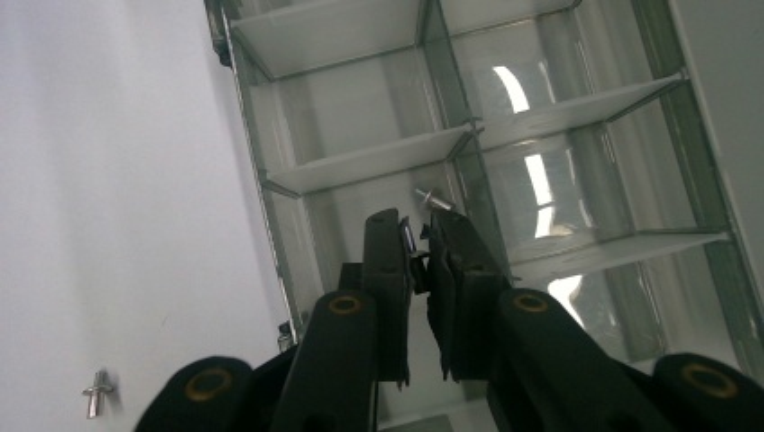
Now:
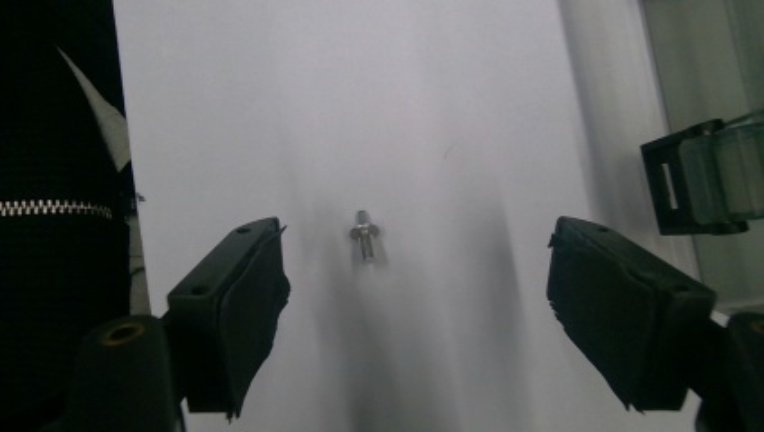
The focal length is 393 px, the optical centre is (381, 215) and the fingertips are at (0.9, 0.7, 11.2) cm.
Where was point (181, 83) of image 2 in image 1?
out of view
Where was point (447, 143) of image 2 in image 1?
[163, 313]
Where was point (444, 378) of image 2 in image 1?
out of view
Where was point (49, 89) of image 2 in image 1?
out of view
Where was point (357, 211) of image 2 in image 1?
[95, 374]
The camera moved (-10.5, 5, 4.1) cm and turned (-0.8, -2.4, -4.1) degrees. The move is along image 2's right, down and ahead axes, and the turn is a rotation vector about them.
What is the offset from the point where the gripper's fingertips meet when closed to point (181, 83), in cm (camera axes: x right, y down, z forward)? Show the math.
Same point in image 1: out of view, so can't triangulate
Depth ≈ 12.8 cm
Right of the camera = (x - centre x) · depth / focal length = (181 - 381) · 12.8 / 393 = -6.5 cm
Down from the camera = (y - centre y) · depth / focal length = (83 - 215) · 12.8 / 393 = -4.3 cm
From the fingertips = (right, down, depth) - fingertips = (-6.5, -4.3, 12.8) - (0.9, 0.7, 11.2) = (-7.4, -5.0, 1.6) cm
Between the fingers? no
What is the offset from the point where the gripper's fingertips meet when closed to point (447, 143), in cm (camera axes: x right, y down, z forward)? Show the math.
Same point in image 1: (163, 313)
Lens distortion: small
Corrected for the turn = (163, 313) rotated by (0.8, 2.4, 4.1) degrees = (179, 290)
Shift in x = 179 - 447 = -268 px
Pixels from centre = 179 - 381 = -202 px
Depth = (focal length · move right - pixels from centre · move ahead) / shift = (393 · (-10.5) - (-202) · 4.1) / (-268) = (-4126.5 - (-828.2)) / (-268) = -3298.3 / (-268) = 12.3 cm
Right of the camera = (x - centre x) · depth / focal length = (447 - 381) · 12.3 / 393 = 2.1 cm
Down from the camera = (y - centre y) · depth / focal length = (143 - 215) · 12.3 / 393 = -2.3 cm
From the fingertips = (right, down, depth) - fingertips = (2.1, -2.3, 12.3) - (0.9, 0.7, 11.2) = (1.2, -3.0, 1.1) cm
Between the fingers? no
